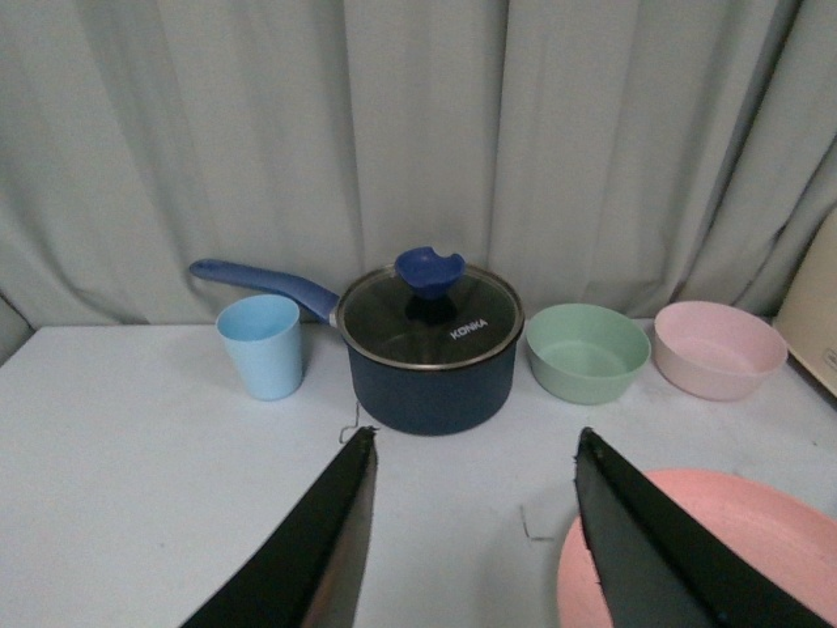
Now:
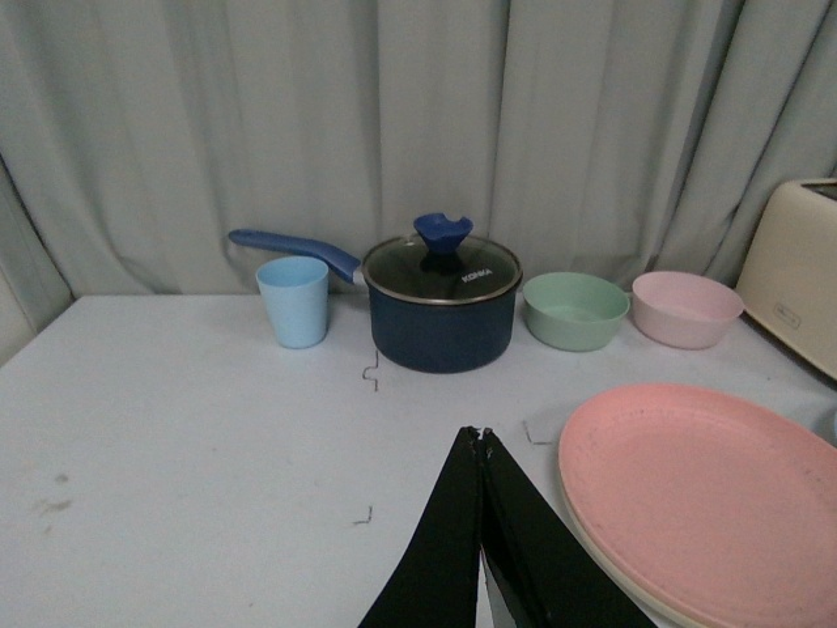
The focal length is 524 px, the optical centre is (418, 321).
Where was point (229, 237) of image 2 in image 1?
[191, 270]
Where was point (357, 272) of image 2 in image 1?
[333, 316]
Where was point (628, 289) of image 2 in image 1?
[649, 325]
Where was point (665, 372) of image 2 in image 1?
[690, 432]
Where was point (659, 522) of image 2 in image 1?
out of view
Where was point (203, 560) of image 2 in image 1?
out of view
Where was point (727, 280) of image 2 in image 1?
[767, 306]
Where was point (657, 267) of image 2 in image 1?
[685, 294]
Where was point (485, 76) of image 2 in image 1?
[480, 85]
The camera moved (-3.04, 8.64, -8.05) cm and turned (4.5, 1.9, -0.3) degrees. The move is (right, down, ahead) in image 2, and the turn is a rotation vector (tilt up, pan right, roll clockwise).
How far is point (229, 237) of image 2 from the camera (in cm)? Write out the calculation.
In image 1: (191, 270)
Lens distortion: small
With the camera's turn undone = (191, 270) rotated by (-4.5, -1.9, 0.3) degrees = (171, 310)
Parallax in y = 310 - 237 = 73 px
Pixels from centre = 310 - 321 = -11 px
Depth = (focal length * move down - pixels from centre * move ahead) / parallax = (524 * 8.64 - (-11) * (-8.05)) / 73 = (4527.36 - 88.55) / 73 = 4438.81 / 73 = 60.8 cm
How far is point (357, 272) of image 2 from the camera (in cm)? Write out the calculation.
In image 1: (333, 316)
Lens distortion: small
With the camera's turn undone = (333, 316) rotated by (-4.5, -1.9, 0.3) degrees = (315, 357)
Parallax in y = 357 - 272 = 85 px
Pixels from centre = 357 - 321 = 36 px
Depth = (focal length * move down - pixels from centre * move ahead) / parallax = (524 * 8.64 - 36 * (-8.05)) / 85 = (4527.36 - (-289.8)) / 85 = 4817.16 / 85 = 56.7 cm
